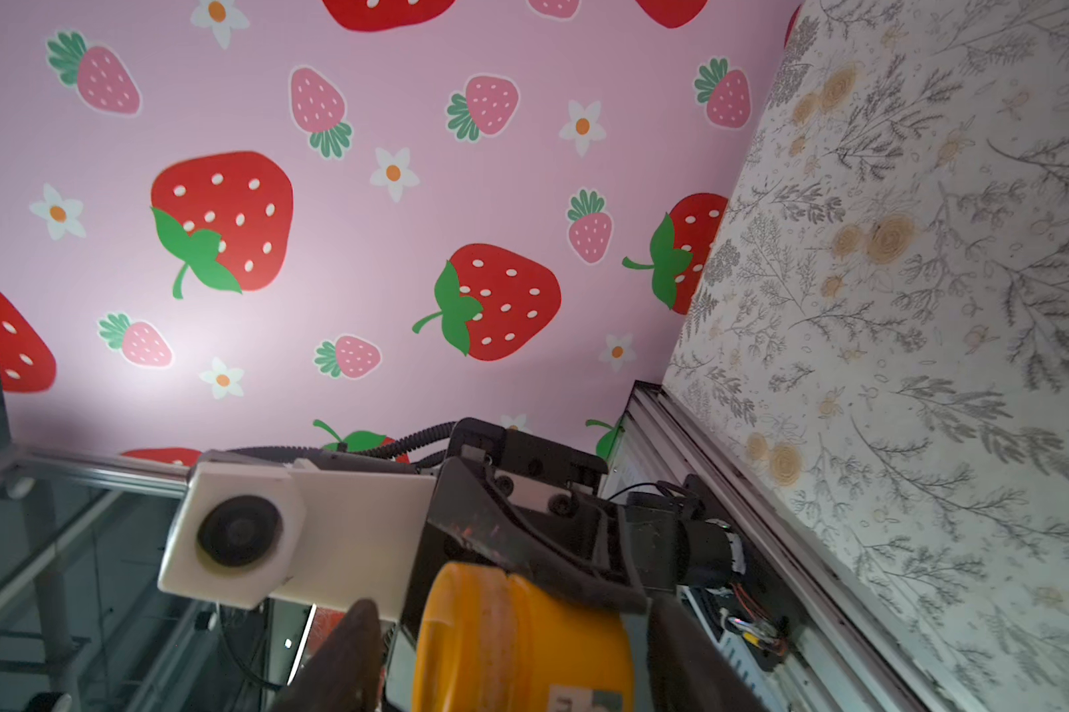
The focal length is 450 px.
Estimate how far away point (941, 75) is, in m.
0.351
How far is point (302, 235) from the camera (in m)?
0.605
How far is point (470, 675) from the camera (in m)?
0.074
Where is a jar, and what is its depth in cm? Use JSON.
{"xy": [523, 671], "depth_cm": 7.6}
